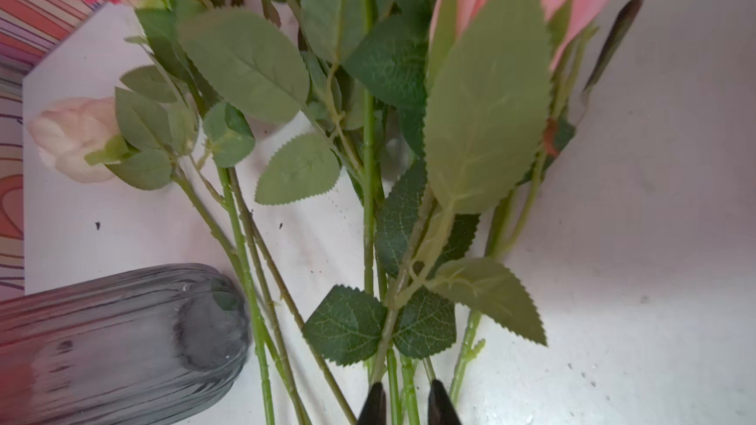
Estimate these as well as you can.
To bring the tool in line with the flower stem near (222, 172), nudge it left.
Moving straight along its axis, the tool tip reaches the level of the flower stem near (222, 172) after 5.0 inches.
